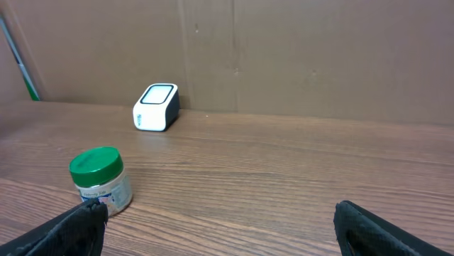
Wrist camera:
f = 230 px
Operator: What forward distance along the gripper's pointing direction separates the fingertips from the jar at <98, 173>?
Options: 21 mm | 87 mm | 174 mm | 43 mm
Robot: 174 mm
Operator: I need to line up with the jar at <98, 173>. How far sideways?
Options: left 167 mm | right 167 mm
Robot: left 167 mm
